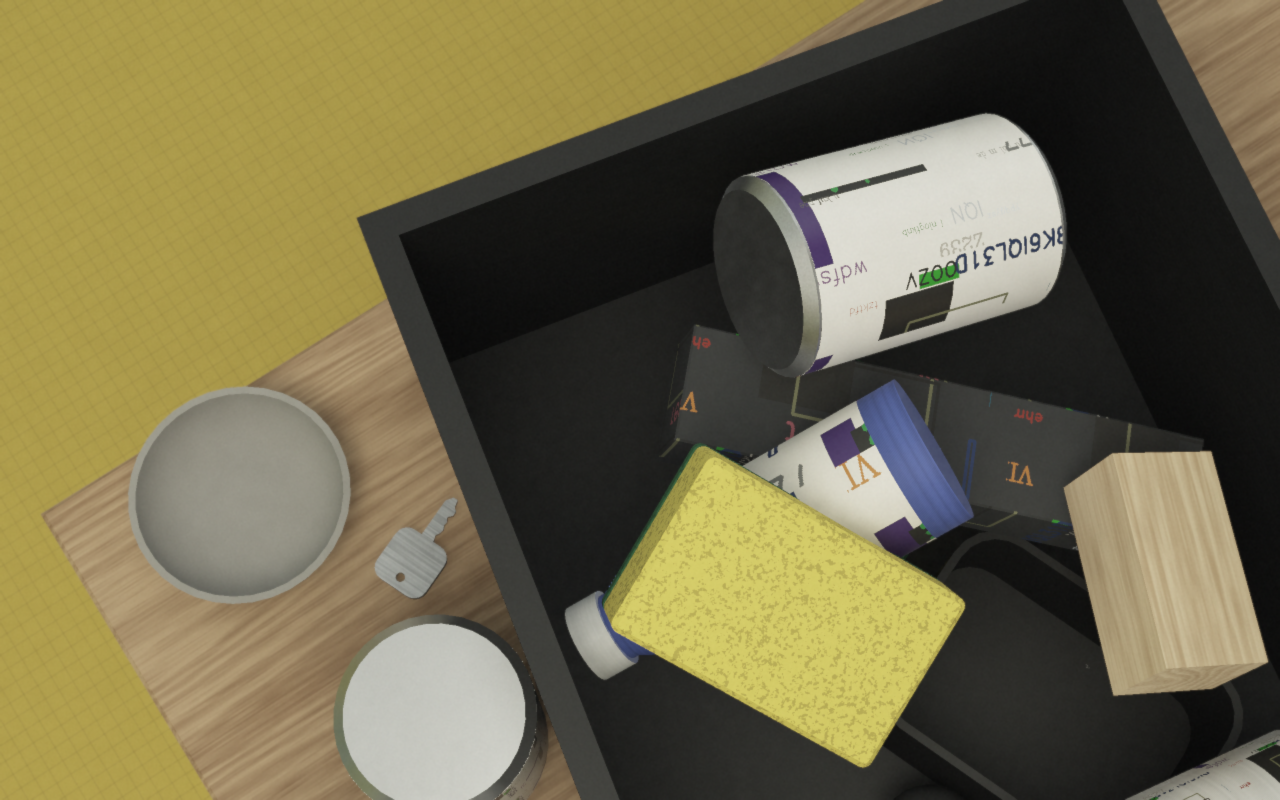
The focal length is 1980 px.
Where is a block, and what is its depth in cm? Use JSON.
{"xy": [1163, 573], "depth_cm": 69.4}
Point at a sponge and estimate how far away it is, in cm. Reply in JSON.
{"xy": [780, 606], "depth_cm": 66.2}
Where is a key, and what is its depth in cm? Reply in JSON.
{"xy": [416, 555], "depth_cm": 83.9}
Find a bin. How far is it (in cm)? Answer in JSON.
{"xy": [1044, 693], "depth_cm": 82.2}
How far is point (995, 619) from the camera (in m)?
0.83
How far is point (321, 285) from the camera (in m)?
1.58
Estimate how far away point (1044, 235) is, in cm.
70.8
